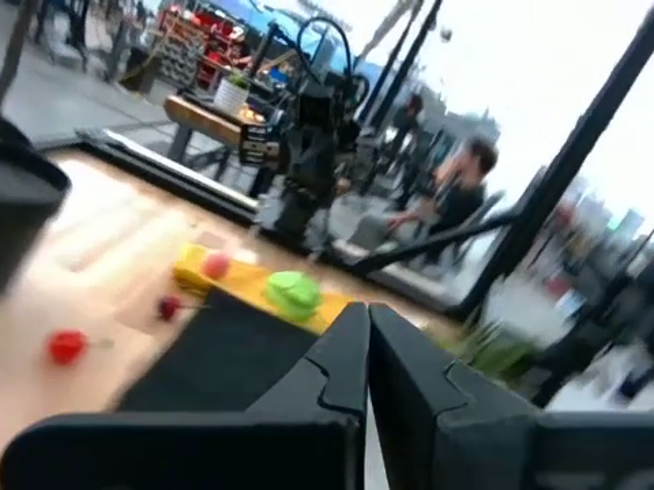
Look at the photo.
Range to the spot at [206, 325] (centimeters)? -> approx. 42.9 cm
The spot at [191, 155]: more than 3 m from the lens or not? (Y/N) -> N
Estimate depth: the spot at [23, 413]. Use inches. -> approx. 10.6 in
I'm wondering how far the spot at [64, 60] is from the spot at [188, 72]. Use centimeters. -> approx. 140.2 cm
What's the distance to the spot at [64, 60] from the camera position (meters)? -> approx. 4.527 m
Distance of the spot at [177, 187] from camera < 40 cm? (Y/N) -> N
